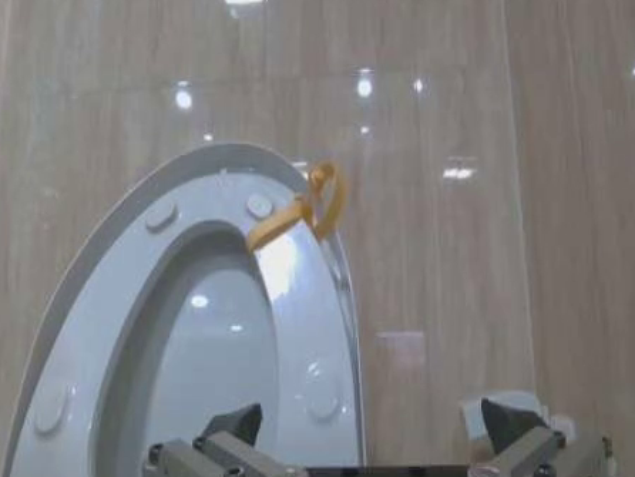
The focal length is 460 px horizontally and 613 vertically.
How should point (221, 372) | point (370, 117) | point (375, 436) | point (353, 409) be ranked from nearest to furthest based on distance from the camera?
point (353, 409) < point (221, 372) < point (375, 436) < point (370, 117)

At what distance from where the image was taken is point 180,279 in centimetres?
60.5

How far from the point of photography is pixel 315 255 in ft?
1.798

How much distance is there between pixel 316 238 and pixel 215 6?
23.97 inches

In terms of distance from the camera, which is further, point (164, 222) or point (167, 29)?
point (167, 29)

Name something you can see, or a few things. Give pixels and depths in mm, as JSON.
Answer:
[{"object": "raised lid", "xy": [197, 355], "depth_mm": 581}]

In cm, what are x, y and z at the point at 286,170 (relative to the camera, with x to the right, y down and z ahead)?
(-3.8, -6.8, 62.9)

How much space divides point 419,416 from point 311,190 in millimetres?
373

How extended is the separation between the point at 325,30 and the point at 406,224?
353 millimetres

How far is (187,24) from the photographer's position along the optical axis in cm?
100.4

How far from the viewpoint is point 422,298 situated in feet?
2.658

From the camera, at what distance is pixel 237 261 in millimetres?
612

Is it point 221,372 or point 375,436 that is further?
point 375,436

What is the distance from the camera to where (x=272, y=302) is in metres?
0.531

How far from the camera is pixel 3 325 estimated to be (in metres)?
0.907

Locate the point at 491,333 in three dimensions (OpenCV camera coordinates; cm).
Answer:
(30.3, 12.4, 77.2)

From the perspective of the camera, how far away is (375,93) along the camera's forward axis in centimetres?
92.3

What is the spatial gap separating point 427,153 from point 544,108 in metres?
0.216
